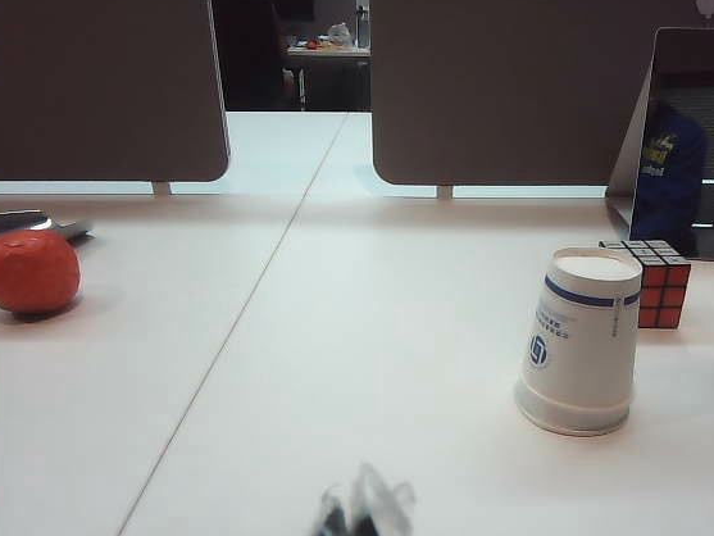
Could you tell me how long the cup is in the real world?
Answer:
12.0cm
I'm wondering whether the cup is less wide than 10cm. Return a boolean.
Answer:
true
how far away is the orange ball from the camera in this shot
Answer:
46.6cm
